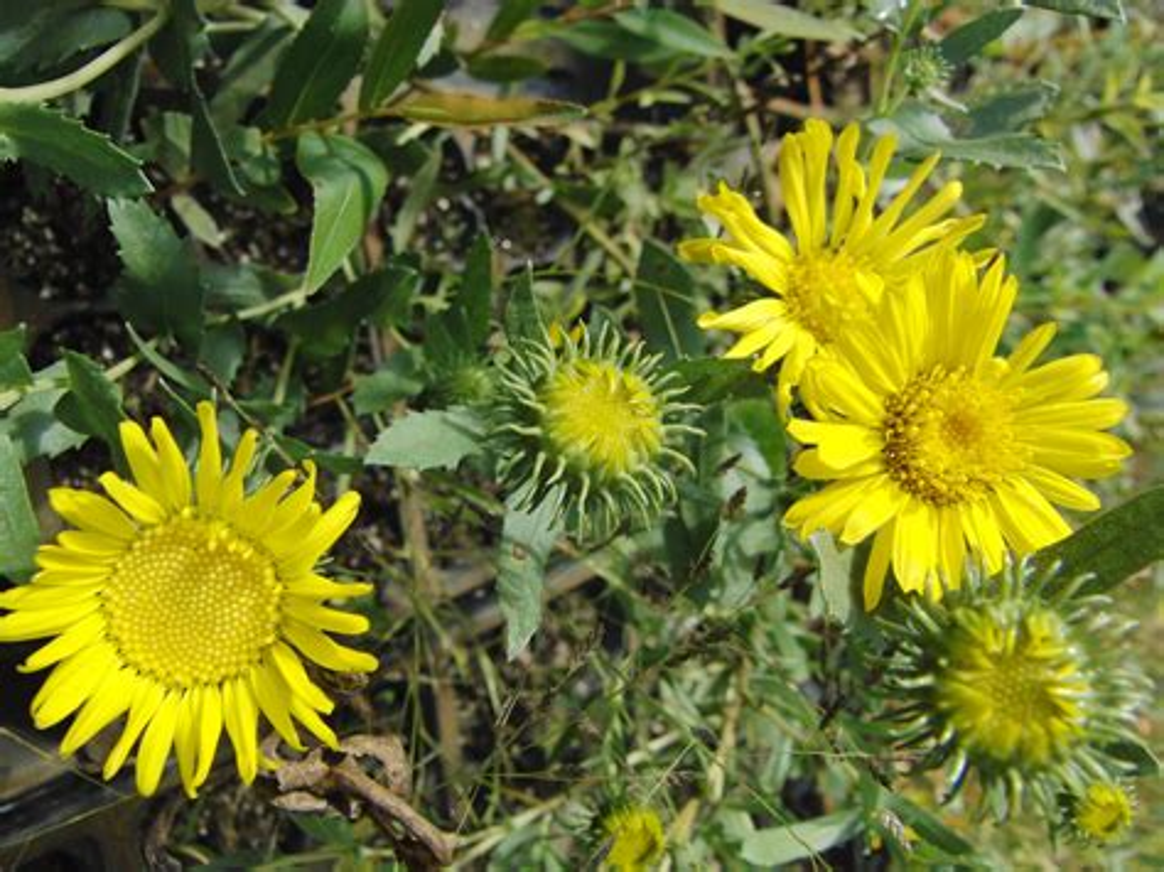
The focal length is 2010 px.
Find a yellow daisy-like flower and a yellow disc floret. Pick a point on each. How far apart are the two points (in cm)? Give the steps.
Yellow daisy-like flower: pixel (949, 433), depth ~ 21.7 cm
Yellow disc floret: pixel (202, 603), depth ~ 20.9 cm
Difference across the image ~ 8.1 cm
Depth difference = 21.7 - 20.9 = 0.8 cm
Straight-line distance = sqrt(difference across the image**2 + depth difference**2) = sqrt(8.1**2 + 0.8**2) = 8.1 cm
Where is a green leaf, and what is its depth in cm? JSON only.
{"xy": [485, 109], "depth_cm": 23.2}
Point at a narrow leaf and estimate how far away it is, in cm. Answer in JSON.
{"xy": [524, 571], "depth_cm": 21.4}
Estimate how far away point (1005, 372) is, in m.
0.219
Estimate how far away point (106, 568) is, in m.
0.208
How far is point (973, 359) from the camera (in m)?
0.218
